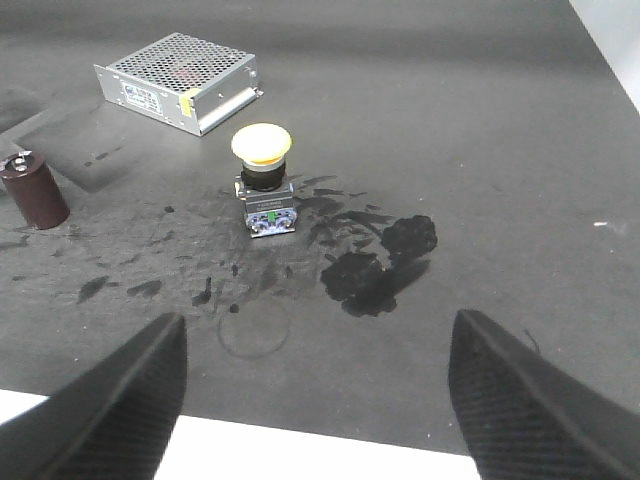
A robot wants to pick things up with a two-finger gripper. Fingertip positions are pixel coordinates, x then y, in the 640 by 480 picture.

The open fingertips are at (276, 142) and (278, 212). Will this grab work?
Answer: Yes

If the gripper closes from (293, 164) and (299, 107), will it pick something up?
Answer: No

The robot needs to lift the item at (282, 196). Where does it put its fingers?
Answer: [[202, 180], [311, 151]]

